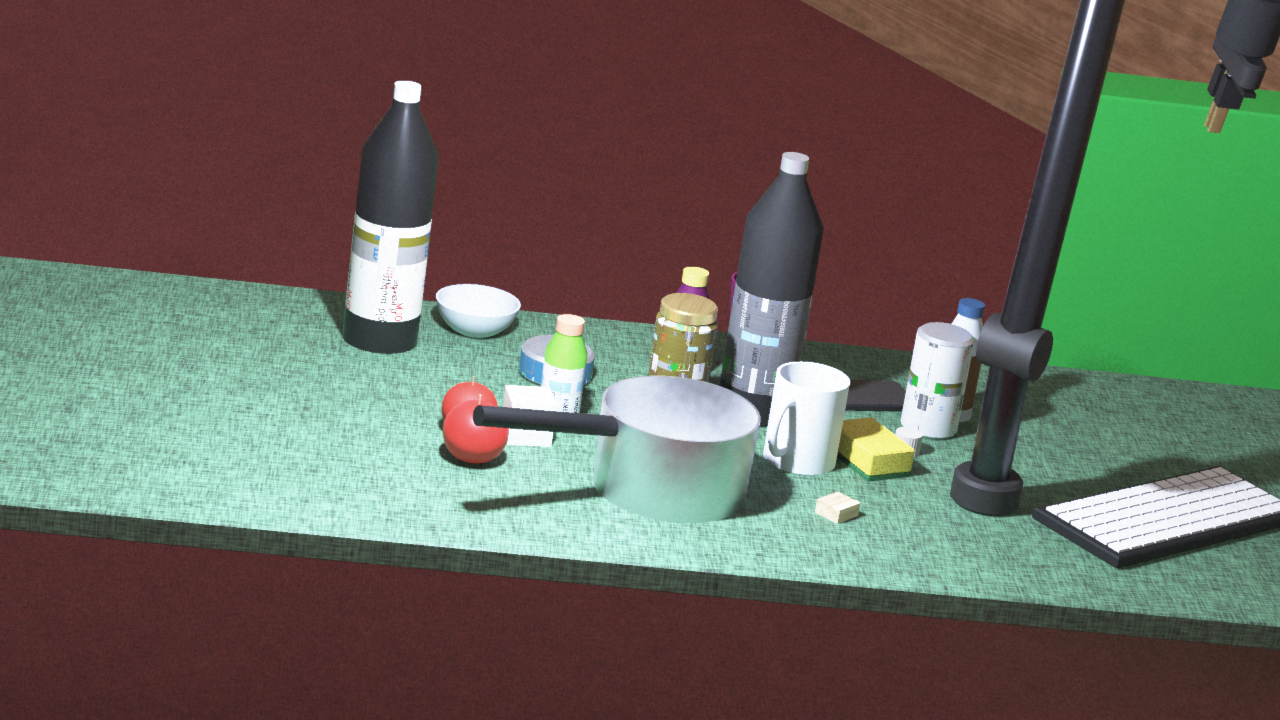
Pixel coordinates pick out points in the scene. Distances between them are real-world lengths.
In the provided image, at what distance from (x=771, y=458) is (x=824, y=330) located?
2.164m

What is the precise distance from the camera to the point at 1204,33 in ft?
20.666

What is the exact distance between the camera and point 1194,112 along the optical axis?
14.111 ft

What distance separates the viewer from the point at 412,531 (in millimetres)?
3039

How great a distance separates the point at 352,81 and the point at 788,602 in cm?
355.8

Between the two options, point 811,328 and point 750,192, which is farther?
point 750,192

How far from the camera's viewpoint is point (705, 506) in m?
3.144

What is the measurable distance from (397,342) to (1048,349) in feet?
2.474

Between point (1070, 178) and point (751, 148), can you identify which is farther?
point (751, 148)

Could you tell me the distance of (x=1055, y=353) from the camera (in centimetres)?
443.6

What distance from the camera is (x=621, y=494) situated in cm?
315.1

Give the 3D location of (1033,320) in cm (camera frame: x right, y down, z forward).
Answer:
(42.0, -4.2, 319.8)

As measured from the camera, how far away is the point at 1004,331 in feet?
10.518

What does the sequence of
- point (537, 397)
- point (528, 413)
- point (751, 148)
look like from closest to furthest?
point (528, 413)
point (537, 397)
point (751, 148)

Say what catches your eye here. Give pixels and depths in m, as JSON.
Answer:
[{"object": "block", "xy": [837, 507], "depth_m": 3.194}, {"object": "sponge", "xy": [874, 450], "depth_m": 3.302}]

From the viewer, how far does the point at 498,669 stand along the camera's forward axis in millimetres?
4117

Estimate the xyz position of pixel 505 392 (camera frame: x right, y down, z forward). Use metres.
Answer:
(-0.148, 0.036, 3.289)

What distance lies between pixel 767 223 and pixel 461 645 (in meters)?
1.079
